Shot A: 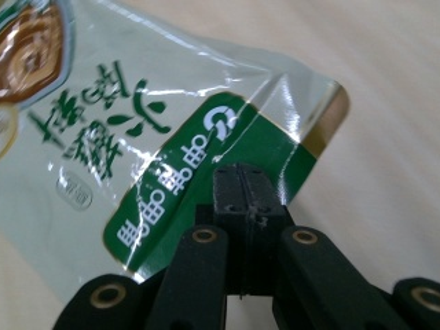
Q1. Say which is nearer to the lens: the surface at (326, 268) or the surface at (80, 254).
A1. the surface at (326, 268)

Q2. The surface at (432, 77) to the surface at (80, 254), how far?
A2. ~15.8 centimetres

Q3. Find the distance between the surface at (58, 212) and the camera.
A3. ~12.4 centimetres

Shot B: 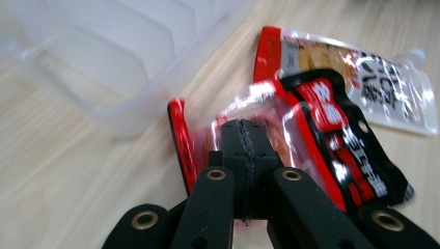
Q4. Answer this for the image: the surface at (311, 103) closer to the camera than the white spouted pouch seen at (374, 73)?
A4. yes

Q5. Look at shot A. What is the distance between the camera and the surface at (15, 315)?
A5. ~11.6 centimetres

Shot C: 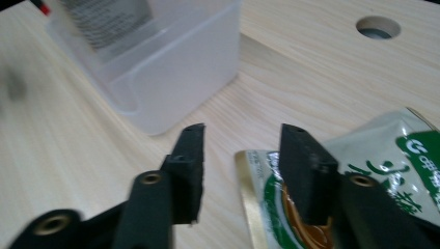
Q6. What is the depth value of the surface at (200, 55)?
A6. ~19.3 centimetres

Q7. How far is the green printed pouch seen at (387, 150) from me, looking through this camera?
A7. ~17.5 centimetres

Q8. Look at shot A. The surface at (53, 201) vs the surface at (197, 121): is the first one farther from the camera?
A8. yes

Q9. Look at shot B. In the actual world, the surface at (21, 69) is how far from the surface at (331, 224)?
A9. ~24.2 centimetres

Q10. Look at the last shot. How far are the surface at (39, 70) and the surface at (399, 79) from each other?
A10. ~45.4 centimetres

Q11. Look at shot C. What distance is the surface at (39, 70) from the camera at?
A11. ~32.0 centimetres

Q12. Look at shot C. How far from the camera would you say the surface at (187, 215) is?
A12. ~7.7 centimetres

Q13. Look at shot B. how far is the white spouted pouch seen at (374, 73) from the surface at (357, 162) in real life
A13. ~10.0 centimetres

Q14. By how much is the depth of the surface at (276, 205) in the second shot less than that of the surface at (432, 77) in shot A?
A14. 5.2 centimetres

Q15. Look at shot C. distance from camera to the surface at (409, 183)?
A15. ~16.3 centimetres

